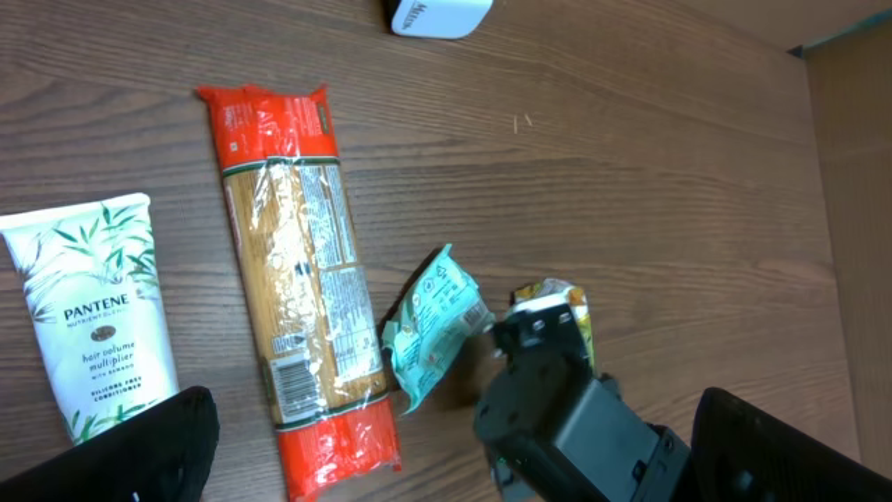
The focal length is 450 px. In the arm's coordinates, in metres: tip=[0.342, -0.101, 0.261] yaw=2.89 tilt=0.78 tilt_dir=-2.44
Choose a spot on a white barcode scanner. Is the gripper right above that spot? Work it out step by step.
White barcode scanner: at (425, 20)
Going straight down, the gripper lands at: (262, 347)
Offset right in the picture ≈ 0.115 m
Offset up in the picture ≈ 0.284 m
Picture right, in the arm's axes = (cos(yaw), sin(yaw)) = (cos(2.89), sin(2.89)) = (-0.969, 0.249)
Picture up, in the arm's axes = (-sin(yaw), cos(yaw)) = (-0.249, -0.969)
Move = offset right · picture right + offset up · picture up = 0.115 · (-0.969, 0.249) + 0.284 · (-0.249, -0.969) = (-0.182, -0.247) m
Goal = tip + move = (0.342, -0.101) + (-0.182, -0.247) = (0.160, -0.348) m
Length of the move = √((-0.182)² + (-0.247)²) = 0.307 m
Lined up (within 0.02 m)? 0.307 ≥ 0.02, so no
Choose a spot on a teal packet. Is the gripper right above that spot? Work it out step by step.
Teal packet: at (443, 314)
Going straight down, the gripper lands at: (262, 347)
Offset right in the picture ≈ 0.139 m
Offset up in the picture ≈ 0.025 m
Picture right, in the arm's axes = (cos(yaw), sin(yaw)) = (cos(2.89), sin(2.89)) = (-0.969, 0.249)
Picture up, in the arm's axes = (-sin(yaw), cos(yaw)) = (-0.249, -0.969)
Move = offset right · picture right + offset up · picture up = 0.139 · (-0.969, 0.249) + 0.025 · (-0.249, -0.969) = (-0.141, 0.010) m
Goal = tip + move = (0.342, -0.101) + (-0.141, 0.010) = (0.201, -0.091) m
Length of the move = √((-0.141)² + 0.010²) = 0.141 m
Lined up (within 0.02 m)? 0.141 ≥ 0.02, so no
